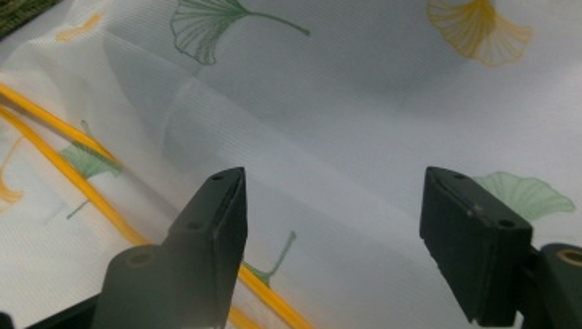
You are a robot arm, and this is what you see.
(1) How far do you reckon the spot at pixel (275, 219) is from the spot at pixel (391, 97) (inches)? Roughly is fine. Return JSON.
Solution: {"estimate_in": 4}
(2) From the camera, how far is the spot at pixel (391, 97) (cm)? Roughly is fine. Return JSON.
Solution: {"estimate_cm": 20}
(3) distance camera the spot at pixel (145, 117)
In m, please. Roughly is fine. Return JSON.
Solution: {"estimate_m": 0.22}
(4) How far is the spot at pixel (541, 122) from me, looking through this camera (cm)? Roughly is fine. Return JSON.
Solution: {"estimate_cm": 17}
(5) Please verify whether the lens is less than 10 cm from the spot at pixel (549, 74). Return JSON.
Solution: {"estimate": false}
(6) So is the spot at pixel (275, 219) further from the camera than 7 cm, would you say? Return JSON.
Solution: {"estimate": true}
